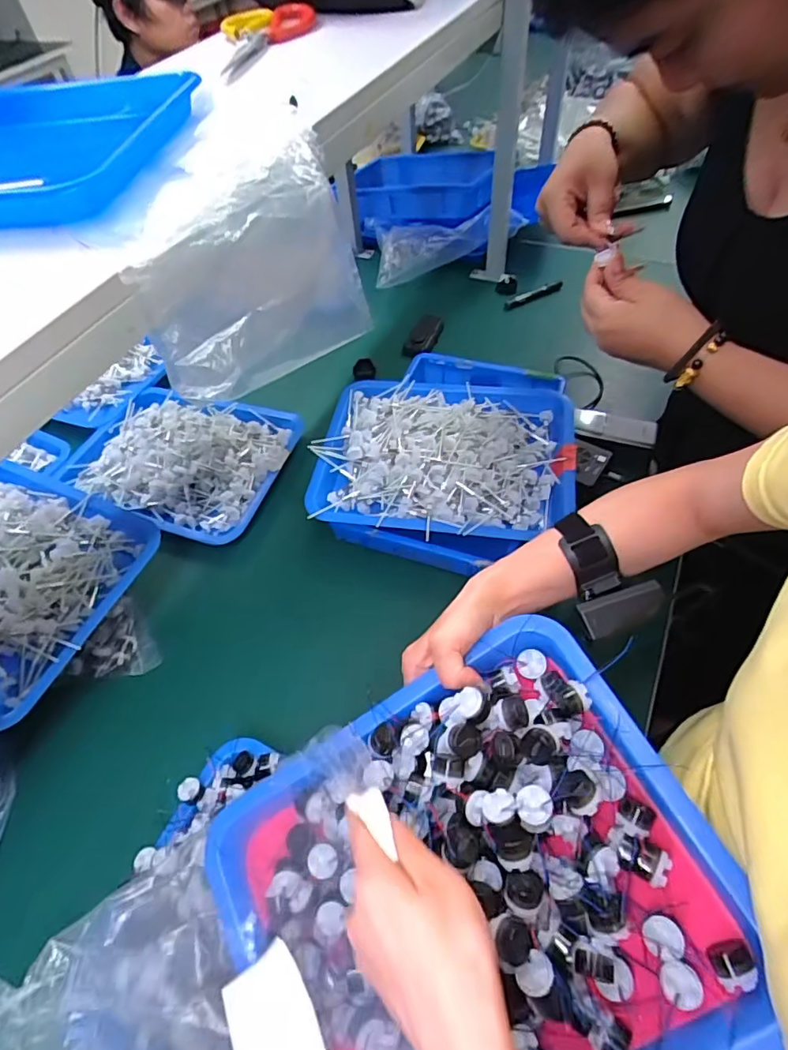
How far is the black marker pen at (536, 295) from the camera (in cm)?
109.2
